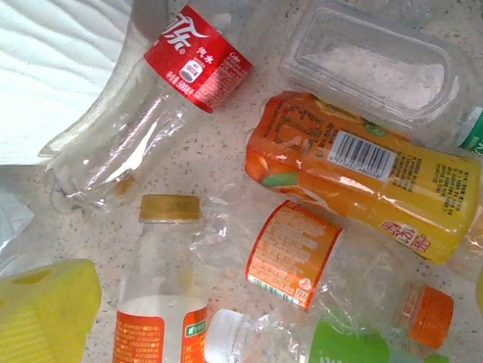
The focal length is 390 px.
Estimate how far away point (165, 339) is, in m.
0.225
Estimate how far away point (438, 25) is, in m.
0.266
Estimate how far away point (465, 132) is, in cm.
21.2
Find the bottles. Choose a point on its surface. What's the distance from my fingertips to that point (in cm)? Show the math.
Where the fingertips would meet: at (286, 278), depth: about 9.3 cm
Bottles: at (357, 176), depth: about 20.6 cm
Ahead = object depth - fingertip depth = 20.6 - 9.3 = 11.3 cm
Right of the fingertips: about 4.0 cm
Down from the fingertips: about -1.3 cm
Total distance = sqrt(ahead^2 + right^2 + down^2) = sqrt(11.3^2 + 4.0^2 + (-1.3)^2) = 12.1 cm
